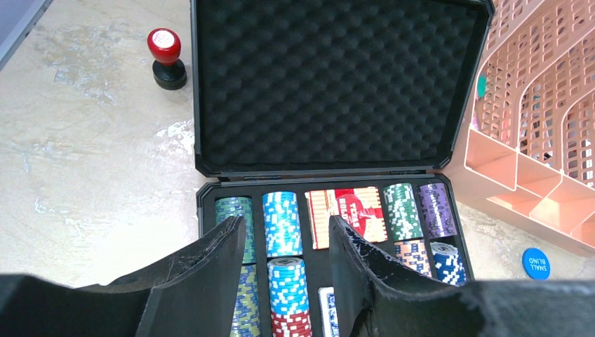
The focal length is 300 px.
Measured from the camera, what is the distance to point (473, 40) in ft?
1.18

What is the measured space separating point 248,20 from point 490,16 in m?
0.28

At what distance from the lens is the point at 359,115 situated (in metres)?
0.37

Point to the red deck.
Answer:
(348, 214)

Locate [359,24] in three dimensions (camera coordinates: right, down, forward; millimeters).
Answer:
(62, -160, 326)

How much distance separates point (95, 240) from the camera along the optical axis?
32.5 centimetres

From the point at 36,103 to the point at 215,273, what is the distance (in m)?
0.40

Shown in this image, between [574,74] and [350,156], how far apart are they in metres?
0.41

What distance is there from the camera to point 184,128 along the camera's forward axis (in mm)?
389

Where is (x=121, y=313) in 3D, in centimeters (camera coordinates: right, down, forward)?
(-2.8, 2.2, 4.6)

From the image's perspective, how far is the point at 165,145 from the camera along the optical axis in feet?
1.23

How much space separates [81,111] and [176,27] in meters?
0.17

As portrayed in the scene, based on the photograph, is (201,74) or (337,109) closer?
(201,74)

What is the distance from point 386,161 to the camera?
15.78 inches

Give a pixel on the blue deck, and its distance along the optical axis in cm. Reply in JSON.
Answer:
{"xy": [326, 309], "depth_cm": 31.3}

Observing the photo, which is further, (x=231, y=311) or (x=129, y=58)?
(x=129, y=58)

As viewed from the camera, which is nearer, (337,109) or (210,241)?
(210,241)

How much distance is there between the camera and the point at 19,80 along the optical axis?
353 mm

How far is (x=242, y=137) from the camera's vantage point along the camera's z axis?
33.6 cm
